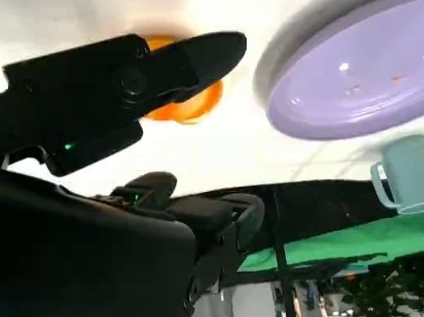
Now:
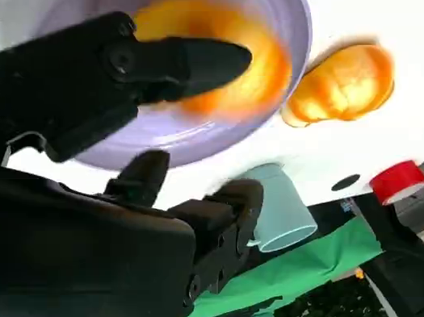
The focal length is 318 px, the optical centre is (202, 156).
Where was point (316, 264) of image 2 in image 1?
out of view
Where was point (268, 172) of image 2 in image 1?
[414, 144]
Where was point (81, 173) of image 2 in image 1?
[265, 136]
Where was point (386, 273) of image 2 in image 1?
out of view
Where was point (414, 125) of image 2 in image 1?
out of view
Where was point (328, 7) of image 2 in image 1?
out of view
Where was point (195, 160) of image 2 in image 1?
[363, 133]
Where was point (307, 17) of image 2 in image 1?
out of view
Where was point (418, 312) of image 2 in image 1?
out of view
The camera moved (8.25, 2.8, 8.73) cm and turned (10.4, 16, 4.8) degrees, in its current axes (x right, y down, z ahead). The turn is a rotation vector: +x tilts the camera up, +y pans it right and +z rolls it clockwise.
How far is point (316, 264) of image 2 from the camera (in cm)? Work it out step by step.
Match in image 1: out of view, so can't triangulate
Estimated depth: about 89.2 cm
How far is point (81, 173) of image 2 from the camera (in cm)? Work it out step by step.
Match in image 1: (265, 136)
Lens distortion: small
Corrected for the turn = (265, 136) rotated by (-10.4, -16, -4.8) degrees = (176, 193)
Parallax in x = 176 - 81 = 95 px
Pixels from centre = 176 - 202 = -26 px
Depth = (focal length * move right - pixels from centre * move ahead) / parallax = (318 * 8.25 - (-26) * 8.73) / 95 = (2623.5 - (-226.98)) / 95 = 2850.48 / 95 = 30.0 cm
